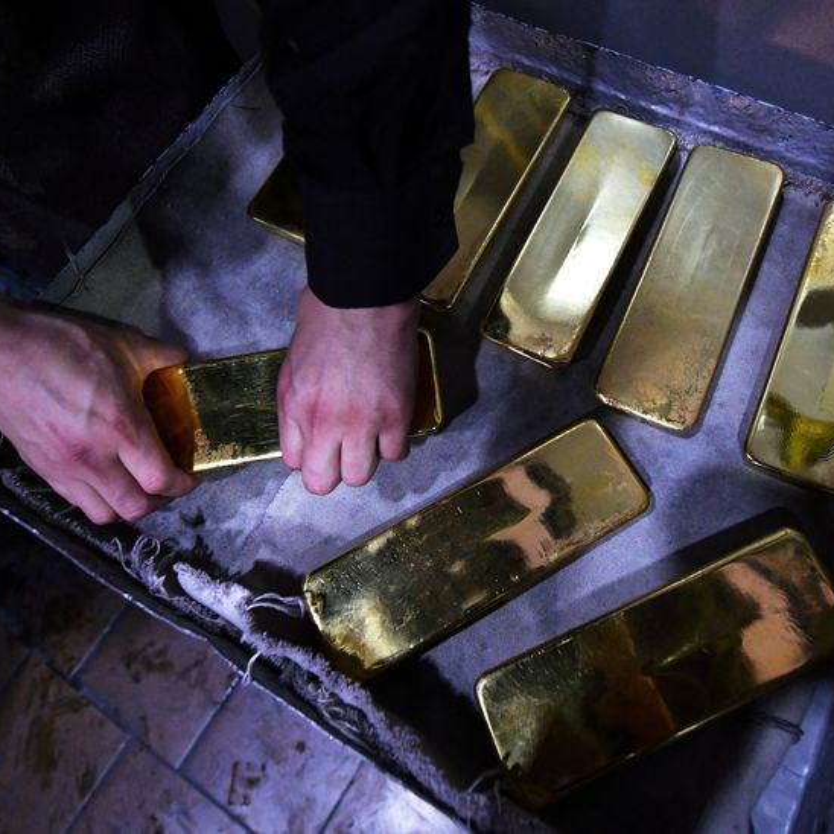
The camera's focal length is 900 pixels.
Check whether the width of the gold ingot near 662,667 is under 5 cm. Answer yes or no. No.
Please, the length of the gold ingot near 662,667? 23.5 cm.
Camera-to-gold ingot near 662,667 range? 56.7 cm.
